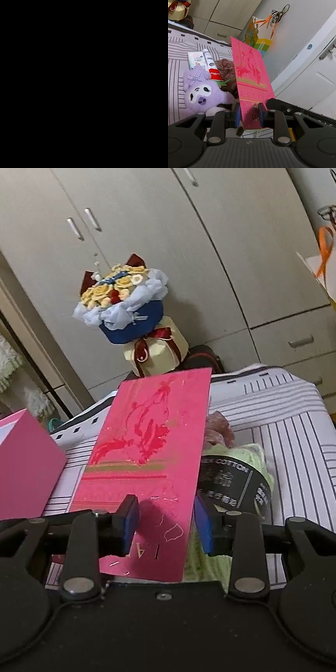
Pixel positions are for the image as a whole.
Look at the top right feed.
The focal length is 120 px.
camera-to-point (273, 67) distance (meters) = 0.740
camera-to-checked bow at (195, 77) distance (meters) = 0.214
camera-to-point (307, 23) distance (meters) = 0.553
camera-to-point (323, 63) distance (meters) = 0.714
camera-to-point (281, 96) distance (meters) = 0.902
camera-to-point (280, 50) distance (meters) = 0.703
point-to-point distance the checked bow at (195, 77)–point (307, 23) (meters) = 0.640
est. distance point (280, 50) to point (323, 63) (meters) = 0.330
